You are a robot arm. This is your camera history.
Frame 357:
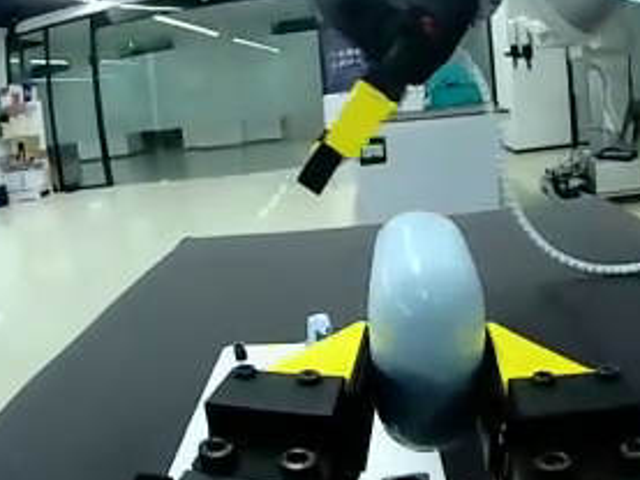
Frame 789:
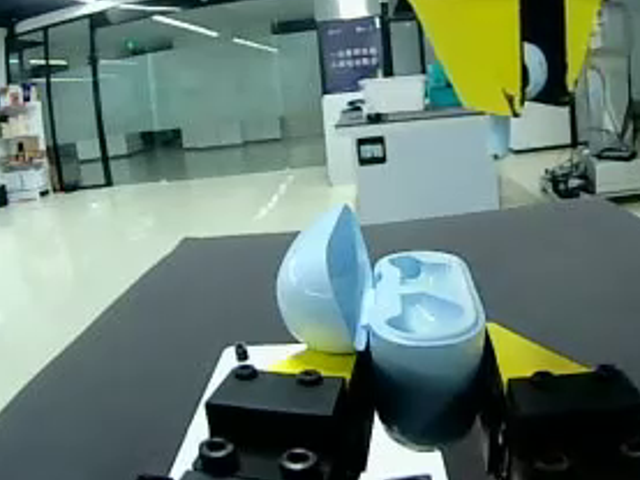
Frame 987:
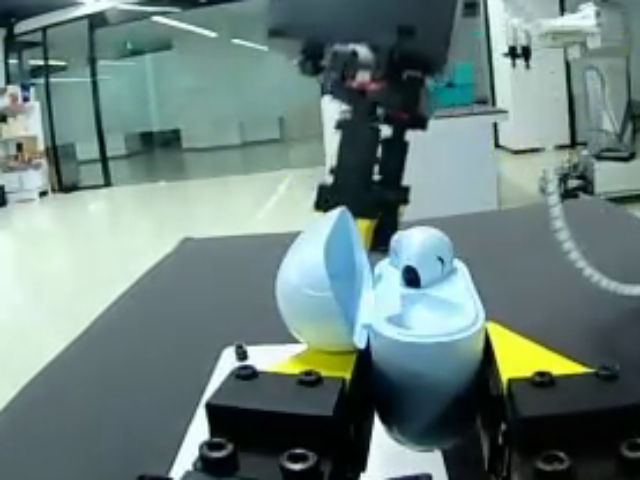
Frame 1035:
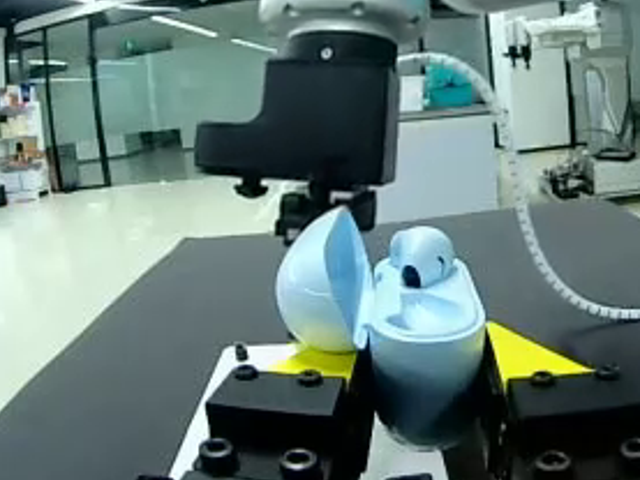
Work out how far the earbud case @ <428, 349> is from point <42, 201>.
Best guess: 6.24m.
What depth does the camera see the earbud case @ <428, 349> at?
I'd say 0.10m.
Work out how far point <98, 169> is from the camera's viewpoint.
I'd estimate 5.35m.
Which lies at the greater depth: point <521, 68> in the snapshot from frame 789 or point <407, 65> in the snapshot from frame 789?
Point <407, 65> in the snapshot from frame 789 is further.
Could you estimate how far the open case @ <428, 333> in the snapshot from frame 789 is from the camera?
About 0.10m.
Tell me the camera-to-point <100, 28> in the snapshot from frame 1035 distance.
Approximately 5.02m.
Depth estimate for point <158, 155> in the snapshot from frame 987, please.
Point <158, 155> in the snapshot from frame 987 sits about 5.18m away.
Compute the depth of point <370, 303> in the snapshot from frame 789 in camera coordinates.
Roughly 0.11m from the viewpoint.
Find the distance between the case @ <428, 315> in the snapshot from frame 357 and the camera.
Close to 0.09m.
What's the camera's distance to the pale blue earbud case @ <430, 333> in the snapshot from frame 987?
Looks like 0.10m.
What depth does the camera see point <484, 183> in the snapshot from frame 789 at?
Around 2.53m.
